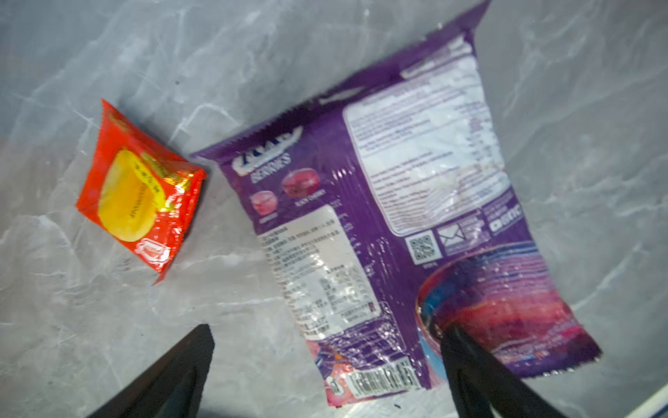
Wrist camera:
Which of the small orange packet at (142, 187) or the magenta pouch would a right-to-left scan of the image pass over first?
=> the magenta pouch
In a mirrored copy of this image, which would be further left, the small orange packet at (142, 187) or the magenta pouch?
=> the magenta pouch
